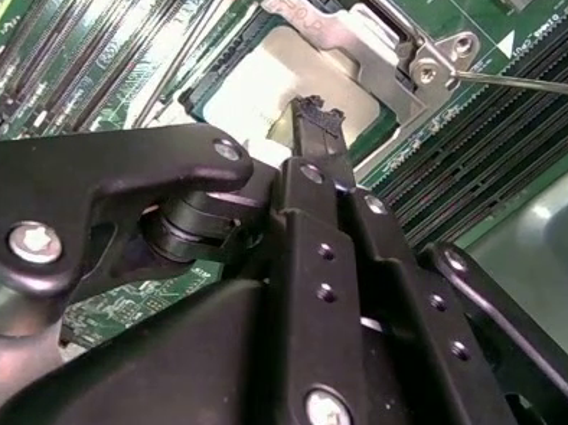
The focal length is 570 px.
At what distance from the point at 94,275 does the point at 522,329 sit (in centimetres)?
8.0

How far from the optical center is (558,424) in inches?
3.84

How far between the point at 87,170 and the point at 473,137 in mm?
137

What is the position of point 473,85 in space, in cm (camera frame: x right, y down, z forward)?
(5.9, -3.9, 17.6)

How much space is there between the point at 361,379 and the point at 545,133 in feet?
0.465

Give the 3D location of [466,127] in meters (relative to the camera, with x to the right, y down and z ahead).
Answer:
(0.058, -0.027, 0.182)

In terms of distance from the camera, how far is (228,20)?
0.160m

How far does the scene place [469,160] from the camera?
0.189 m

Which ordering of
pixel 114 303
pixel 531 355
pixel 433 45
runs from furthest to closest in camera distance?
pixel 114 303 > pixel 433 45 > pixel 531 355

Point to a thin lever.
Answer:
(567, 87)

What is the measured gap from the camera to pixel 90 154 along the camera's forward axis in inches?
3.58

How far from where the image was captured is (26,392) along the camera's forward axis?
0.200 ft

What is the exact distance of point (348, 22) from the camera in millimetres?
152

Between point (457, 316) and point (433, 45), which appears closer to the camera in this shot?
point (457, 316)

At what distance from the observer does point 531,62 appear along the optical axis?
0.168 m

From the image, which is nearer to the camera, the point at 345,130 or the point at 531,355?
the point at 531,355

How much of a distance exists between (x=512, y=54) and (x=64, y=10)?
0.132m

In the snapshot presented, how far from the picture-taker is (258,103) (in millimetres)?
169
